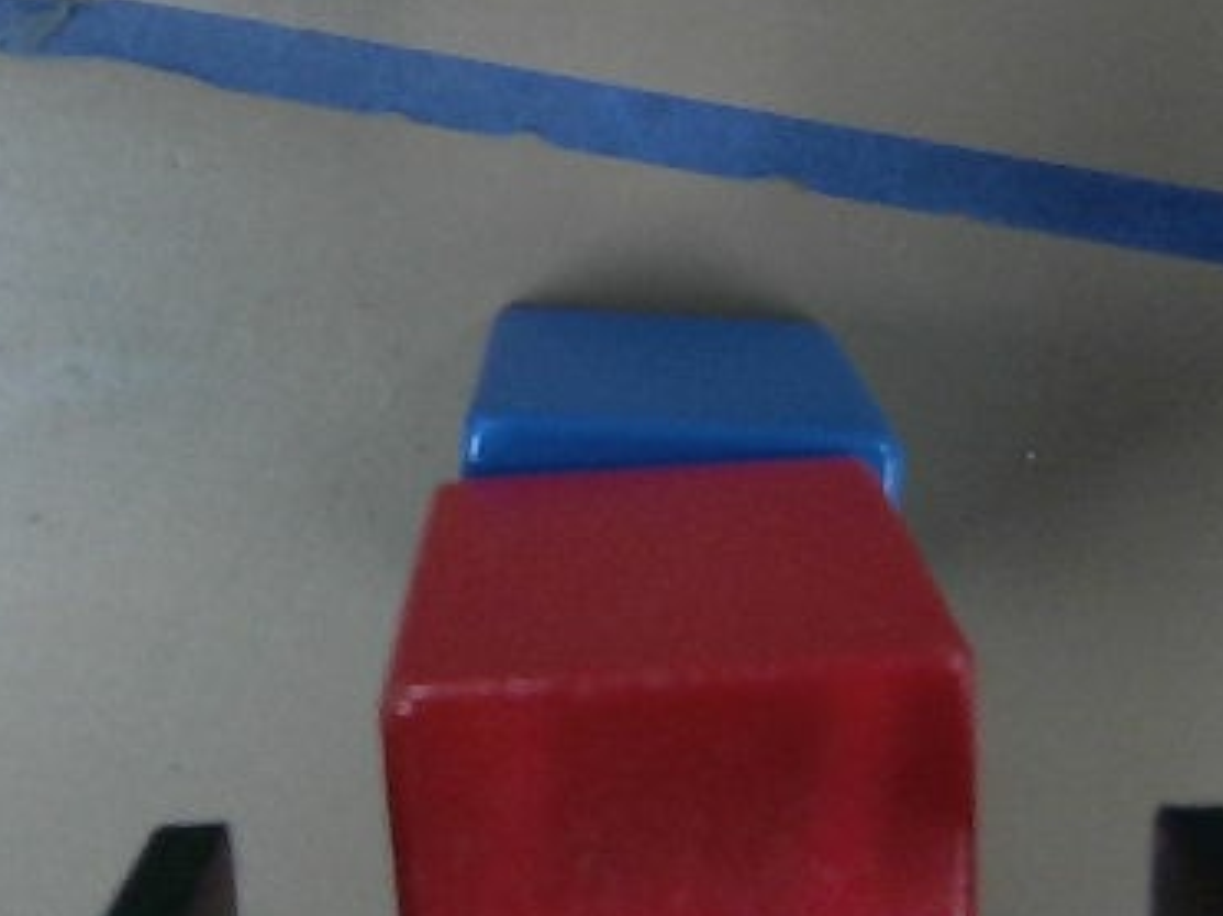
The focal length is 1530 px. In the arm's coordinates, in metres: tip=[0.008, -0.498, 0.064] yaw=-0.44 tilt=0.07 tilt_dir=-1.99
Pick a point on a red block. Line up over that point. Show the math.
Red block: at (677, 710)
Spot straight below the gripper: (684, 855)
Offset right in the image ~ -0.002 m
Offset up in the image ~ 0.029 m
Image right, in the arm's axes = (cos(yaw), sin(yaw)) = (cos(-0.44), sin(-0.44)) = (0.905, -0.426)
Image up, in the arm's axes = (-sin(yaw), cos(yaw)) = (0.426, 0.905)
Move = offset right * image right + offset up * image up = -0.002 * (0.905, -0.426) + 0.029 * (0.426, 0.905) = (0.011, 0.027) m
Target = tip + move = (0.008, -0.498) + (0.011, 0.027) = (0.019, -0.471) m
Length of the move = sqrt(0.011**2 + 0.027**2) = 0.029 m
Lined up before the move (within 0.02 m)? 0.029 >= 0.02, so no
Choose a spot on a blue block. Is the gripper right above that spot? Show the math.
Blue block: at (588, 390)
Spot straight below the gripper: (684, 855)
Offset right in the image ~ -0.009 m
Offset up in the image ~ 0.043 m
Image right, in the arm's axes = (cos(yaw), sin(yaw)) = (cos(-0.44), sin(-0.44)) = (0.905, -0.426)
Image up, in the arm's axes = (-sin(yaw), cos(yaw)) = (0.426, 0.905)
Move = offset right * image right + offset up * image up = -0.009 * (0.905, -0.426) + 0.043 * (0.426, 0.905) = (0.010, 0.043) m
Target = tip + move = (0.008, -0.498) + (0.010, 0.043) = (0.018, -0.455) m
Length of the move = sqrt(0.010**2 + 0.043**2) = 0.044 m
Lined up (within 0.02 m)? 0.044 >= 0.02, so no
